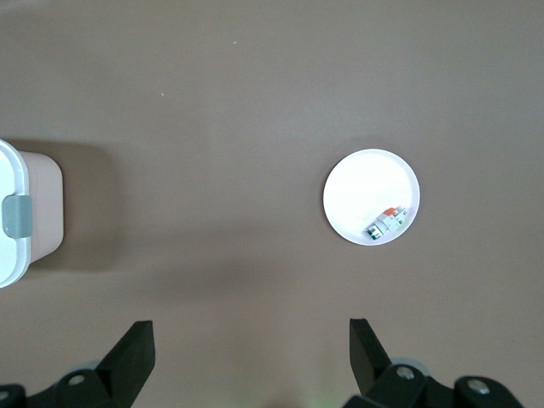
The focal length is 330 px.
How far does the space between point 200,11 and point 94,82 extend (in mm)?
241

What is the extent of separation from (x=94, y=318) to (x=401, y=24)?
32.93 inches

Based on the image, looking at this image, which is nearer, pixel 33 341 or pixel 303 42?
pixel 303 42

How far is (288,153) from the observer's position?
642mm

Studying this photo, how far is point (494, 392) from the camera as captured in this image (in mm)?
92

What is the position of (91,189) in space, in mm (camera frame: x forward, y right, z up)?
(651, -355, 29)

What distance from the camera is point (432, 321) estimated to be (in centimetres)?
67.7

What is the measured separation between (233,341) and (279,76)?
536mm

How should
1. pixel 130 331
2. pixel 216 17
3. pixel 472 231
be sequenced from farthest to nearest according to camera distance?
pixel 472 231 → pixel 216 17 → pixel 130 331

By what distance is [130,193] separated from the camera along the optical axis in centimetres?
65.2

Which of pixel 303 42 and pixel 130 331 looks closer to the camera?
pixel 130 331

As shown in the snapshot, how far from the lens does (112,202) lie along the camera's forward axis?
2.146ft

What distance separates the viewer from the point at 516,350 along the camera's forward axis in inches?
26.89

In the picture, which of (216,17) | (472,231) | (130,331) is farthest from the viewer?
(472,231)

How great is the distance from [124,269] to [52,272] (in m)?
0.147

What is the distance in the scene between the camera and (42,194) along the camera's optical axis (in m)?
0.568

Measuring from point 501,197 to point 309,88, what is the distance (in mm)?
434

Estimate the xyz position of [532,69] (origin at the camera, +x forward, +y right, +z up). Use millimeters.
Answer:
(620, 491, 255)

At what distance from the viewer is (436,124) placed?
63.3cm

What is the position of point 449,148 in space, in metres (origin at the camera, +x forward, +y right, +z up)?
(0.638, 0.343, 0.108)

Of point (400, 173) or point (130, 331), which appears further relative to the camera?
point (400, 173)

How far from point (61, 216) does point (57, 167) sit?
9.4 cm

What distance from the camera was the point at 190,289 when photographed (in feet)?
2.208
